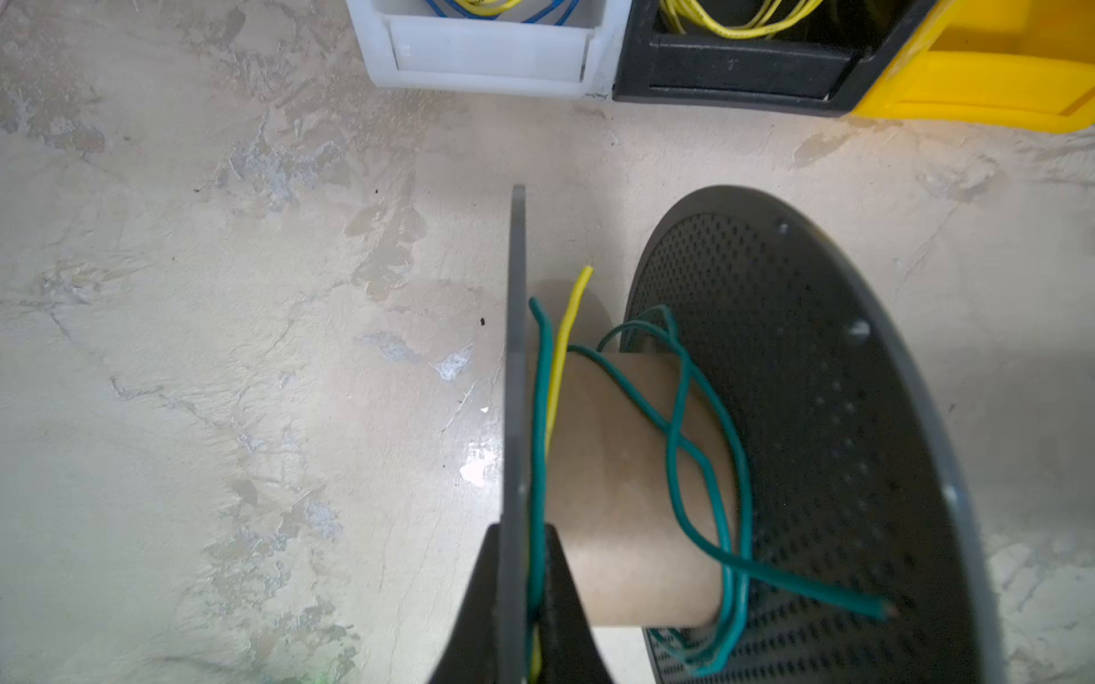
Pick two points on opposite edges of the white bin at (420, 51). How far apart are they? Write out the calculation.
True size ≈ 12.0 cm
Edge pixels: (361, 48), (620, 48)
Apparent size = 620 - 361 = 259 px
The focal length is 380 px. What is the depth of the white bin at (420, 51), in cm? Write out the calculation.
Distance = focal length · true size / apparent size = 380 · 12.0 / 259 = 17.6 cm
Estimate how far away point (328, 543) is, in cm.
26.5
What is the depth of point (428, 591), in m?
0.271
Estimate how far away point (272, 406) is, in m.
0.249
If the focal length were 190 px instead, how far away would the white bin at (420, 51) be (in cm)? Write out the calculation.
Distance = focal length · true size / apparent size = 190 · 12.0 / 259 = 8.8 cm
